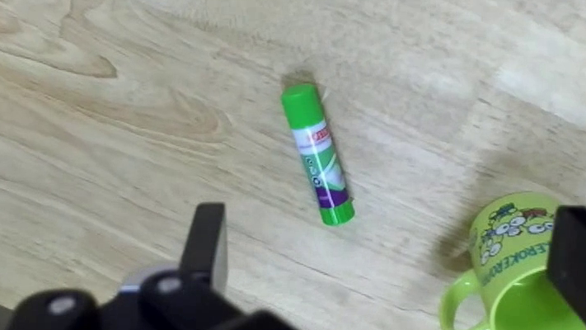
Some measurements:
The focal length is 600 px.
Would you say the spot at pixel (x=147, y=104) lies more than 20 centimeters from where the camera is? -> yes
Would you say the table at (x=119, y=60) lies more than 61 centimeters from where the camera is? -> no
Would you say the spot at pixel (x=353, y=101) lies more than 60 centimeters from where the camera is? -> no
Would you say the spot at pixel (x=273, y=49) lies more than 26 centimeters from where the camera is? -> yes
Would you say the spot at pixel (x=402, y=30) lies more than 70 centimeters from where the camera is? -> no
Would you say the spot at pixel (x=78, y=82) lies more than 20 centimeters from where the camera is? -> yes
